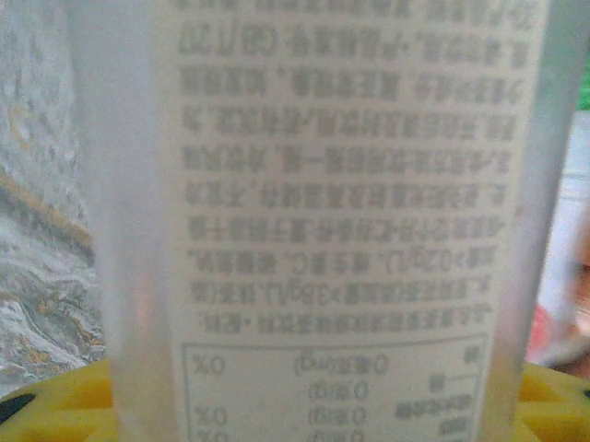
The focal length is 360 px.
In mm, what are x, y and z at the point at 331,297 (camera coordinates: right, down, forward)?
(4, 9, 44)

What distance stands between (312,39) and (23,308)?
0.16m

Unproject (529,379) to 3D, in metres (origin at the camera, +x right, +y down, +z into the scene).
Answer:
(0.041, 0.028, 0.064)

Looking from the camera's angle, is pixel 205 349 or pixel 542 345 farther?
pixel 542 345

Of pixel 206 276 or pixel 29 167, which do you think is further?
pixel 29 167

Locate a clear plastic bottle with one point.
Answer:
(341, 184)

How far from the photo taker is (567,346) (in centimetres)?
18.7

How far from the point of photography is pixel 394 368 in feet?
0.15

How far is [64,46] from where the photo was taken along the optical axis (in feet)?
0.45

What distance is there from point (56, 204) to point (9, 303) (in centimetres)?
4.1

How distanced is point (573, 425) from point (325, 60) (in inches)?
2.45

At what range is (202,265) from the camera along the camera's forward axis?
1.68 inches

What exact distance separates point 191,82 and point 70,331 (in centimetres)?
14.6

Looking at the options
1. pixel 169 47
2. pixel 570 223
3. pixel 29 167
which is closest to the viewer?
pixel 169 47

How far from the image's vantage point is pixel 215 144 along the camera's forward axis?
0.04m

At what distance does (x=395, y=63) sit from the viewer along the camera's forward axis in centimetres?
3.9

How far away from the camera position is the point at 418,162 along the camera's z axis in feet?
0.14

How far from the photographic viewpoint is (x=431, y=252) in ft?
0.14
